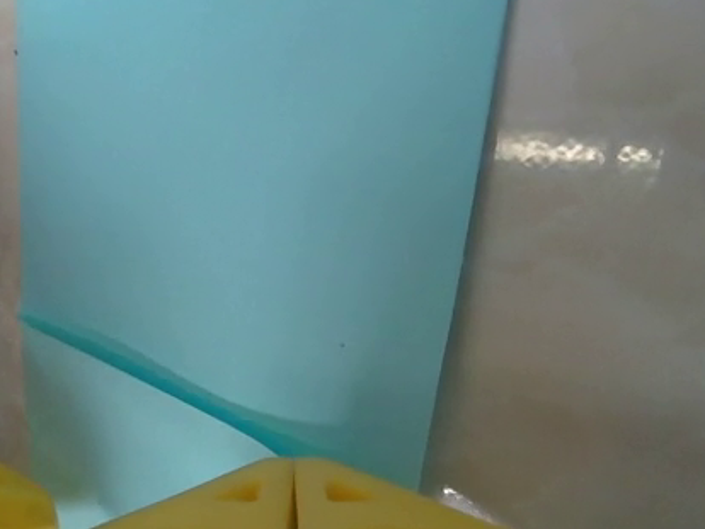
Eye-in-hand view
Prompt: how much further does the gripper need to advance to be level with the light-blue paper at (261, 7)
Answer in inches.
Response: ~1.4 inches

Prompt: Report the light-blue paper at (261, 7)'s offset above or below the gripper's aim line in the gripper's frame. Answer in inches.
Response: up 2.4 inches

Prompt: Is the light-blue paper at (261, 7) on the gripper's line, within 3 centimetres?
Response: no

